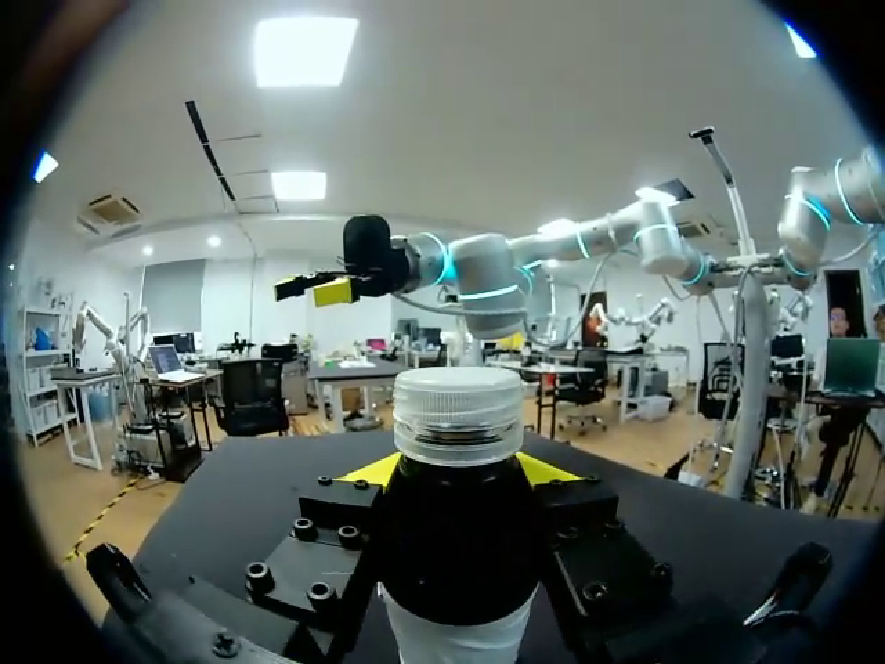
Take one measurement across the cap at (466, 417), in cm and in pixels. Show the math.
True size ≈ 4.3 cm
Edge pixels: (393, 417), (522, 417)
Size in pixels = 522 − 393 = 129 px
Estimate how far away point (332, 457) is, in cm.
44.9
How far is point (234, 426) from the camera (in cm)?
110.1
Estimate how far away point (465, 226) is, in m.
2.925
